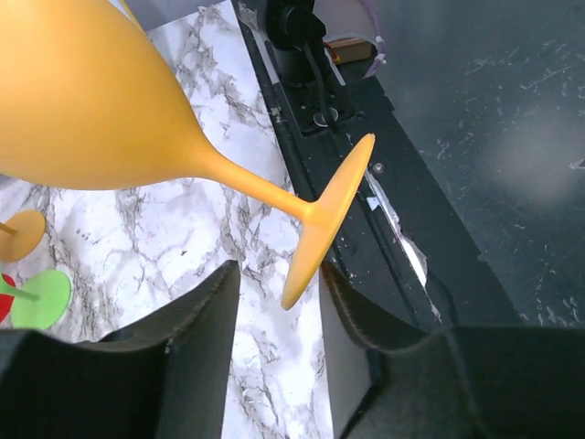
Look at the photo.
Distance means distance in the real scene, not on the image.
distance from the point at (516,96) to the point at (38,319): 60 cm
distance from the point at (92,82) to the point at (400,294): 30 cm
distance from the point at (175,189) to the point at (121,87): 34 cm
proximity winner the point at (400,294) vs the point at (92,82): the point at (92,82)
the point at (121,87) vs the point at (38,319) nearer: the point at (121,87)
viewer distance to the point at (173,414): 7 cm
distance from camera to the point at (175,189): 45 cm
